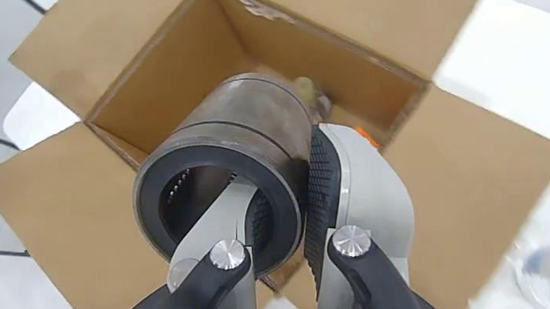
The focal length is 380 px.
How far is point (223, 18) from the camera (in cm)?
52.4
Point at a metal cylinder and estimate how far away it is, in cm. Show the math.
Position in the image: (252, 130)
Opposite edges: (149, 156), (306, 182)
Apparent span = sqrt((306 - 149)^2 + (182 - 156)^2) = 159 px
Physical span: about 4.7 cm
Depth = focal length * physical span / apparent span = 380 * 4.7 / 159 = 11.2 cm
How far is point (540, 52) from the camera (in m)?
0.469
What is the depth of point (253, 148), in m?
0.107
